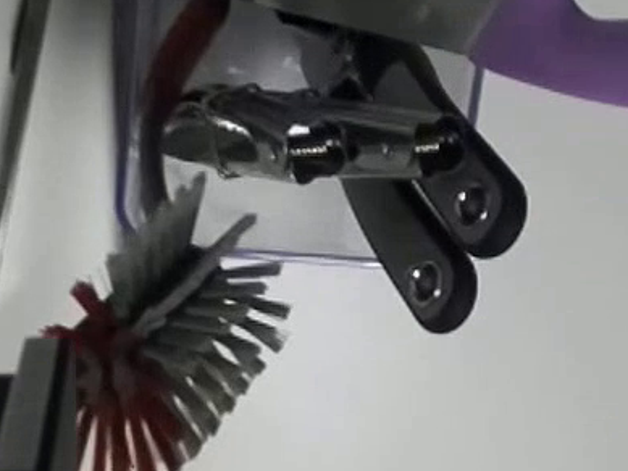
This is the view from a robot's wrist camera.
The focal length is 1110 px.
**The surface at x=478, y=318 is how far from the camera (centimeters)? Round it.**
Approx. 54 centimeters.

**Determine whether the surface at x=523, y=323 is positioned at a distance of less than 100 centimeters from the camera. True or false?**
True.

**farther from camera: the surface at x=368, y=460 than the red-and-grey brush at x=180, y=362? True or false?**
True.

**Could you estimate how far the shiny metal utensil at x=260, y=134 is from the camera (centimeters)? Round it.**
Approx. 32 centimeters.

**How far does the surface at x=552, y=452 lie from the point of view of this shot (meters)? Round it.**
Approx. 0.56 meters.

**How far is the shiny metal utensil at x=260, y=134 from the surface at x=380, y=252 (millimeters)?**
Approx. 51 millimeters.

